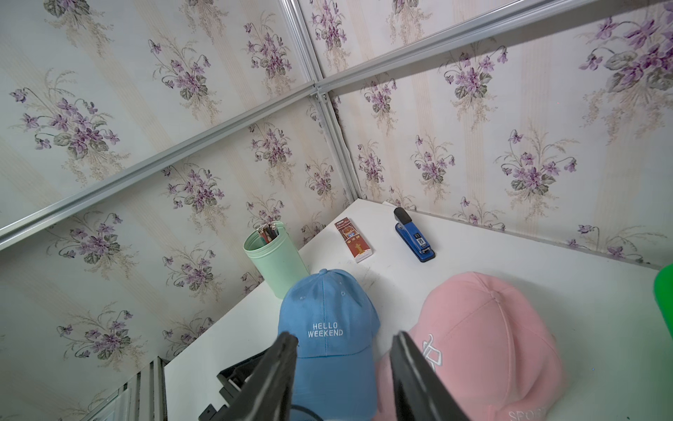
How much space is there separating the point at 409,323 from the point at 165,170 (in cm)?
62.6

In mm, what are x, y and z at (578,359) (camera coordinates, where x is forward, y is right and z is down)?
(315, 321, 187)

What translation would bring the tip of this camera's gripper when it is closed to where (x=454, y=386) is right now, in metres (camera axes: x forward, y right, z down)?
(0.187, 0.138, 0.147)

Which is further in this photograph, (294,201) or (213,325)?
(294,201)

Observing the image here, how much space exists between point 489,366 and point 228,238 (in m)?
0.638

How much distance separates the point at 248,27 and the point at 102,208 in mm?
525

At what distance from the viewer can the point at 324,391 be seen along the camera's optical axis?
295 millimetres

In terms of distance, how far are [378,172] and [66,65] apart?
0.740 m

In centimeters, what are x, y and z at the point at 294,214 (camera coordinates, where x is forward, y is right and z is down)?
(79.0, -14.6, 1.8)

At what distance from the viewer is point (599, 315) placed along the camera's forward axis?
1.127 ft

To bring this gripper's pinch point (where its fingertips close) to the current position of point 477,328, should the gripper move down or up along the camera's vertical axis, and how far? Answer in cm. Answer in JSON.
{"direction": "down", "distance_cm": 8.6}

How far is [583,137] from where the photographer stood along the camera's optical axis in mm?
380

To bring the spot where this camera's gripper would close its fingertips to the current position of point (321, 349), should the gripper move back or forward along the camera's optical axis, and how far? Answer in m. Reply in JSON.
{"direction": "forward", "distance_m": 0.229}

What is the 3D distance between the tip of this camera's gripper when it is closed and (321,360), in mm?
263

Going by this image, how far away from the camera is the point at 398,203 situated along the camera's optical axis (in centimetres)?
77.6

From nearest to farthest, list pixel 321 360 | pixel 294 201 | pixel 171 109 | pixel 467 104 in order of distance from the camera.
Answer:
pixel 321 360 < pixel 467 104 < pixel 171 109 < pixel 294 201

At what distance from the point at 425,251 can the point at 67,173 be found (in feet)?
2.452

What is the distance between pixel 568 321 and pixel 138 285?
2.796 ft

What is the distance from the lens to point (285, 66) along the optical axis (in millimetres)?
683

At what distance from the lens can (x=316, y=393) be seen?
11.57 inches

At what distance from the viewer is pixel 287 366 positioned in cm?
8.4

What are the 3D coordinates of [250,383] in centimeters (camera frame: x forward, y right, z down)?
(6.9, -2.6, 4.8)

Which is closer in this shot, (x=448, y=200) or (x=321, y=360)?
(x=321, y=360)

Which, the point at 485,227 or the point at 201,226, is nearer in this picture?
the point at 485,227

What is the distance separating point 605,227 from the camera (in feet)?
1.350

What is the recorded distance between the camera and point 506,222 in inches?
21.20

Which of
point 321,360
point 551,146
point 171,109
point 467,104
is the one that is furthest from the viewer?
point 171,109
